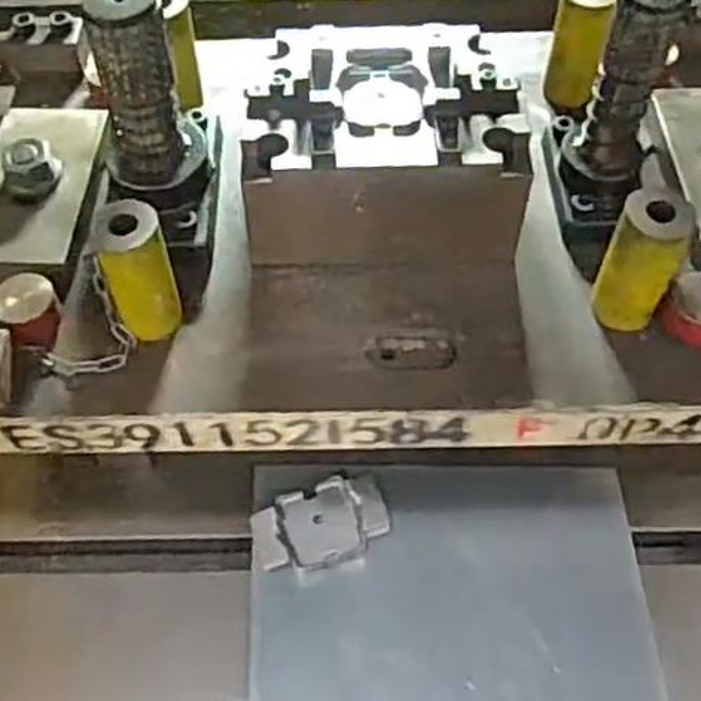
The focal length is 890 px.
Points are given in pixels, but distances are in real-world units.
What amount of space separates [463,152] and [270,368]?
181 millimetres

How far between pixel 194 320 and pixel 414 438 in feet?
0.537

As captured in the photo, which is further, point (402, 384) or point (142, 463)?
point (142, 463)

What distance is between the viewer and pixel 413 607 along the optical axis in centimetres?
61.6

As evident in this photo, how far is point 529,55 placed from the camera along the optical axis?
2.343 feet

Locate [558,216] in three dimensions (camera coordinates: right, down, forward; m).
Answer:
(0.147, -0.096, 0.628)

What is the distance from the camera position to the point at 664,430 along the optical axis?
1.907 feet

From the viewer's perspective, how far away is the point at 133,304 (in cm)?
54.3

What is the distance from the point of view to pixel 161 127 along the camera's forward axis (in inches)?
22.73

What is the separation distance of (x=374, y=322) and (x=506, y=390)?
0.097m

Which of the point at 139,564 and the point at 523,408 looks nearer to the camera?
the point at 523,408

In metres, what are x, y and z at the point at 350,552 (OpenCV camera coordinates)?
(-0.001, 0.138, 0.632)

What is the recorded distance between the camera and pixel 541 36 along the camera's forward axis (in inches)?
28.30

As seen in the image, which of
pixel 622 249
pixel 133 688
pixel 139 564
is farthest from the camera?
pixel 139 564

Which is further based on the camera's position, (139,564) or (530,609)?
(139,564)

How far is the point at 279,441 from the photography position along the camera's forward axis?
58.0 cm

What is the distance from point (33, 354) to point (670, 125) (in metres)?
0.479

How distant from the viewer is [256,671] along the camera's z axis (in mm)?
603

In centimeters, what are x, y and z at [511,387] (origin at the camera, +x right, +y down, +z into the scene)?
(10.0, 2.2, 56.2)

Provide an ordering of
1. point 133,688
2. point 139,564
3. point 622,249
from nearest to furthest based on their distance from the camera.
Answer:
point 622,249, point 133,688, point 139,564

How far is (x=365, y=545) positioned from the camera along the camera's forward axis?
63.2 cm

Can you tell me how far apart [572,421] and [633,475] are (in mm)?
116

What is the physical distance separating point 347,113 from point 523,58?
0.225m
